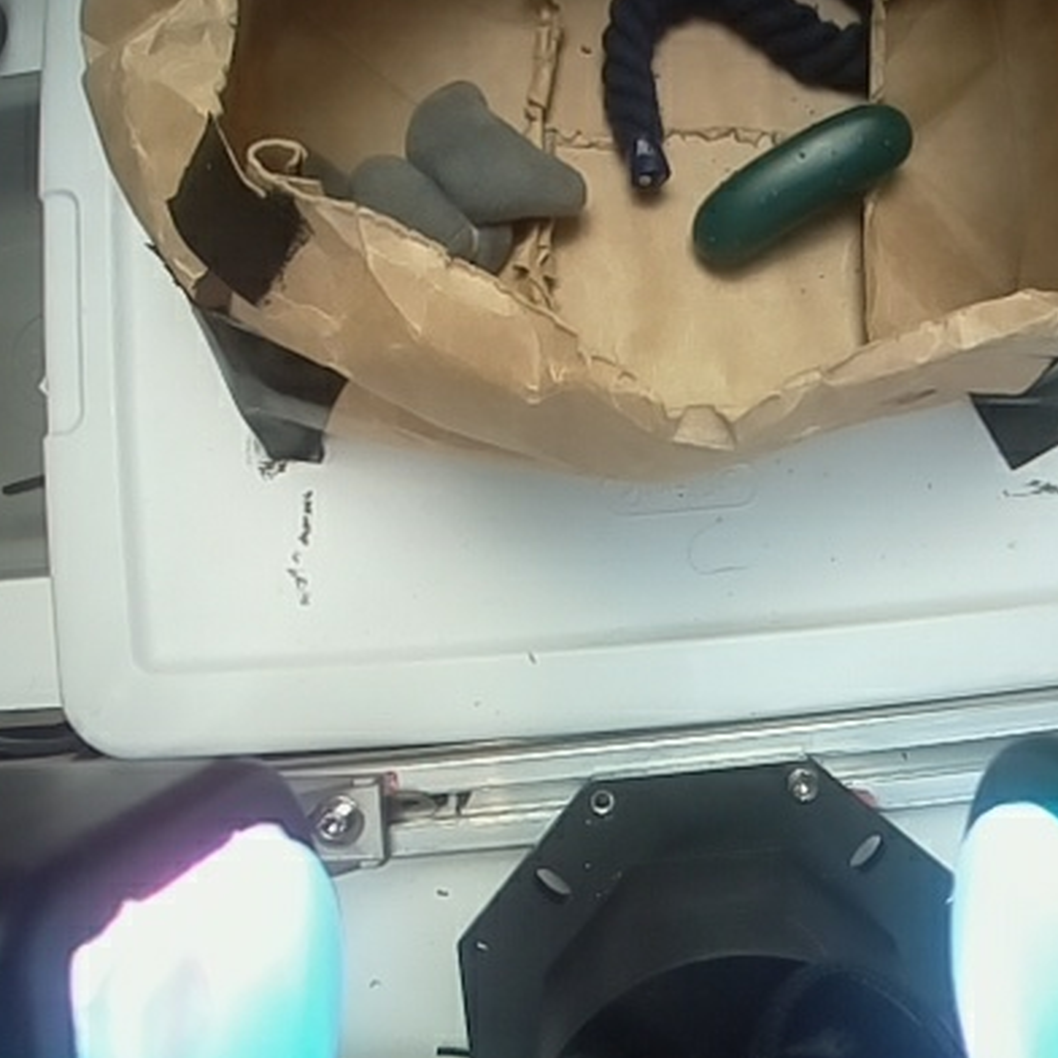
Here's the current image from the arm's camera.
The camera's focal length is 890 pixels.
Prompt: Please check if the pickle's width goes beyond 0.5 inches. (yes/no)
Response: yes

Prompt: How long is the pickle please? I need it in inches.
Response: 2.9

